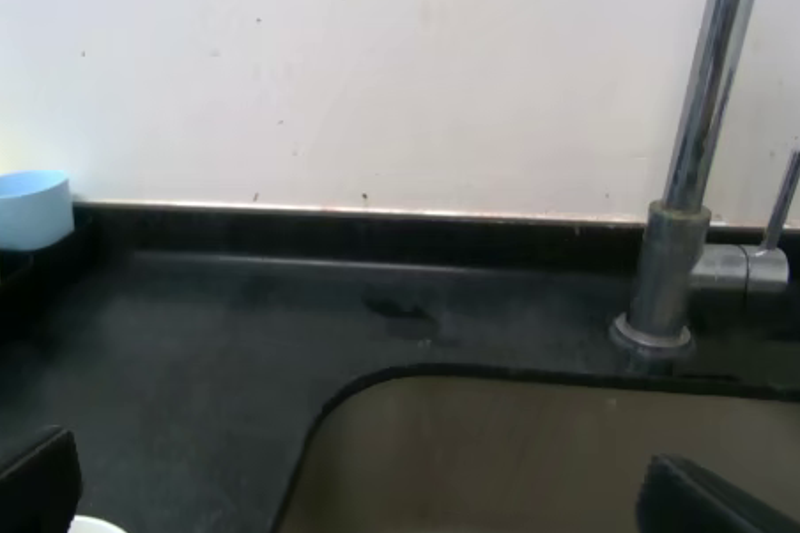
Q: is the gripper right of the faucet at (676,264)
True or false?
A: False.
Q: Would a 100mm advance of the TCP along its approach vector fall short of the faucet at (676,264)? True or false?
A: True.
